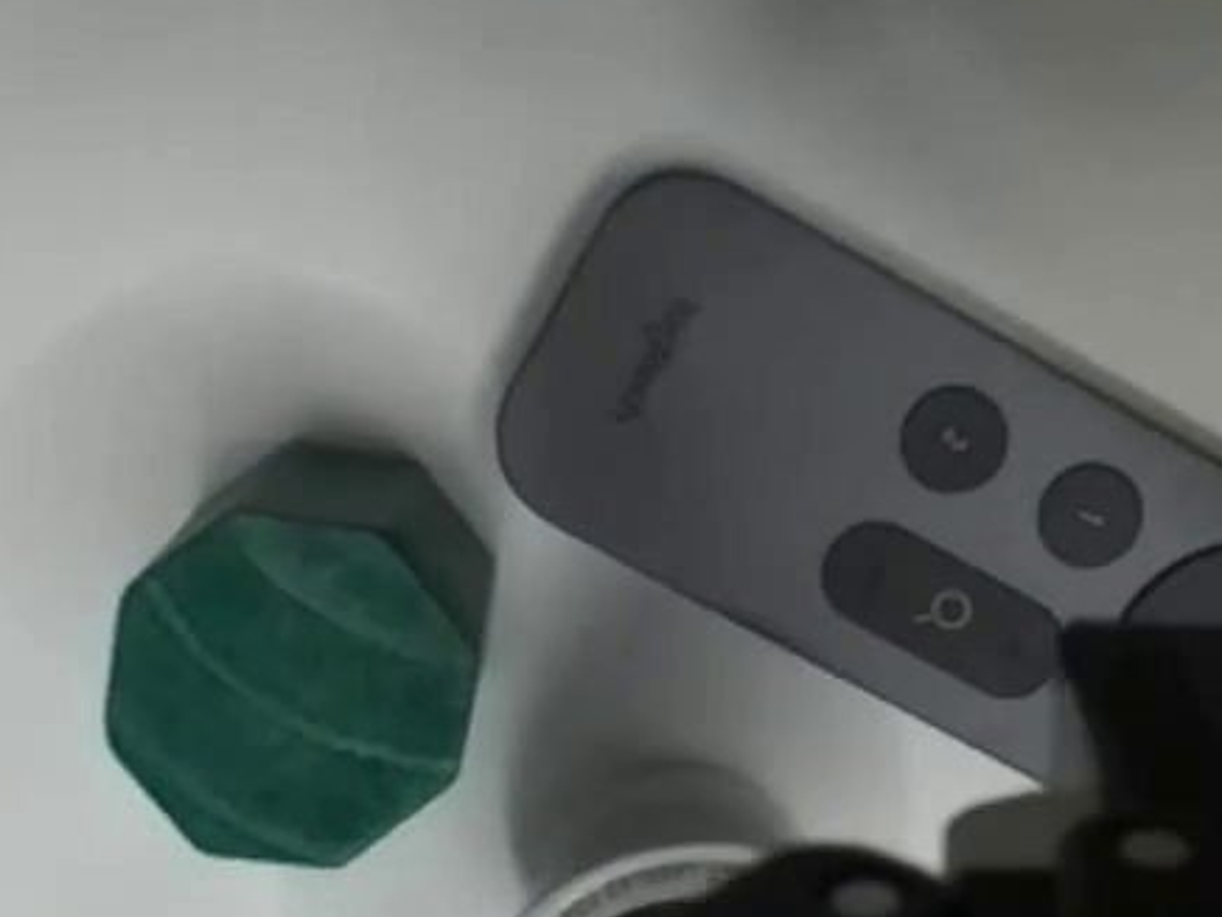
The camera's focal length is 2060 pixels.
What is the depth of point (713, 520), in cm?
25.2
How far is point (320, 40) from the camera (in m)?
0.240
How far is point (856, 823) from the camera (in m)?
0.267
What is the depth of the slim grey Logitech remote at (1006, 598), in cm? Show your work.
Real size ≈ 4.8 cm
Edges: (936, 727), (1119, 393)
Size in pixels = √((1119 - 936)² + (727 - 393)²) = 381 px
Depth = focal length · real size / size in pixels = 2060 · 4.8 / 381 = 26.0 cm
